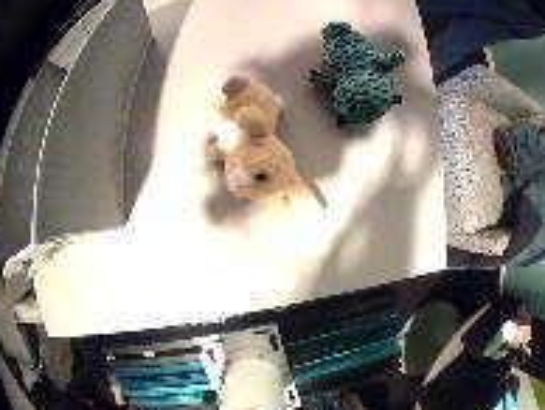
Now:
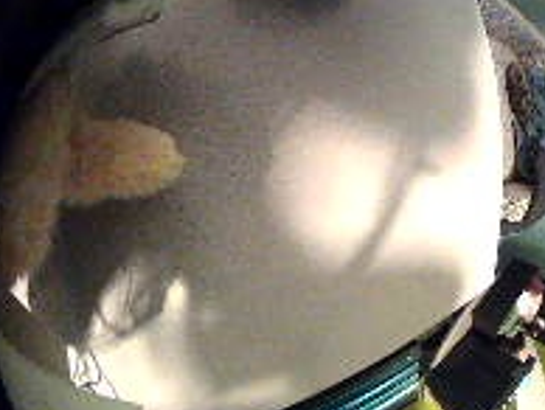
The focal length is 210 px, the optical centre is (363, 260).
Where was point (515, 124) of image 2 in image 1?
[504, 179]
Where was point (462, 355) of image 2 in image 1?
[452, 377]
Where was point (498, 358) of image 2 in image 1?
[485, 379]
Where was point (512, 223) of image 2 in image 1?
[491, 256]
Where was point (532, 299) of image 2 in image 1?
[518, 328]
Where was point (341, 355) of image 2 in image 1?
[354, 271]
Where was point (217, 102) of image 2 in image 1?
[330, 169]
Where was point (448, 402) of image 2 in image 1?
out of view
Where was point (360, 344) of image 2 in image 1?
[364, 269]
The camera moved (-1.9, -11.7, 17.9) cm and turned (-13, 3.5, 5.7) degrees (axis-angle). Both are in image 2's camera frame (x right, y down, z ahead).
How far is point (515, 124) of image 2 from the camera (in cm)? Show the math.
In image 1: (504, 179)
Lens distortion: too large to triangulate
Depth by eye ≈ 64.4 cm
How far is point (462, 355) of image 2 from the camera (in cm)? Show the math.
In image 1: (452, 377)
Lens distortion: too large to triangulate
Depth by eye ≈ 77.7 cm
